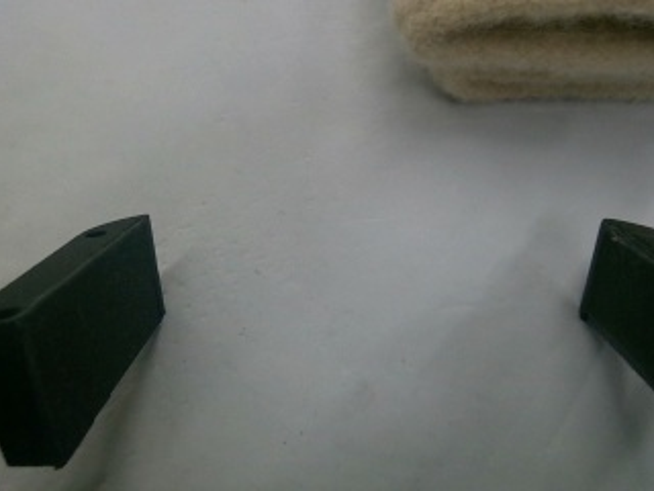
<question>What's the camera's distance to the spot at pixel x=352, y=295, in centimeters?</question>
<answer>Maybe 9.9 centimeters.</answer>
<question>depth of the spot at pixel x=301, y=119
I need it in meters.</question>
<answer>The depth is 0.119 meters.</answer>
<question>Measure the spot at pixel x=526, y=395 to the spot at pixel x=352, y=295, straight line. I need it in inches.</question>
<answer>The distance is about 1.6 inches.</answer>
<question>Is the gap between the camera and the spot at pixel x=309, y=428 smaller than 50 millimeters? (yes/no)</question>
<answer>No</answer>
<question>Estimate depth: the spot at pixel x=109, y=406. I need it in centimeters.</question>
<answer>The depth is 9.1 centimeters.</answer>
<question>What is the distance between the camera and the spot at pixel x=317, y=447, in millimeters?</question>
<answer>The depth is 86 millimeters.</answer>
